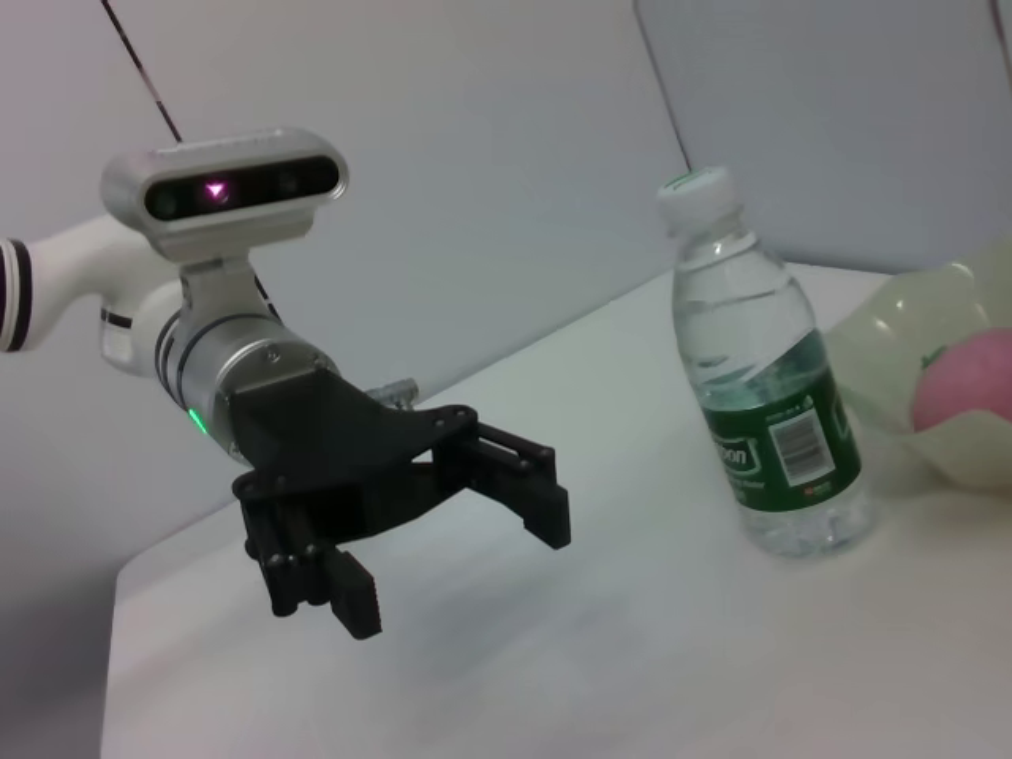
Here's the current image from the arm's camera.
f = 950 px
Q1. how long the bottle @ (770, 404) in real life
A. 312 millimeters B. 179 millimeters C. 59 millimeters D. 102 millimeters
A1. B. 179 millimeters

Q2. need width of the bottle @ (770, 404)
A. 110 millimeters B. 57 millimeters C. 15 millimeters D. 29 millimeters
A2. B. 57 millimeters

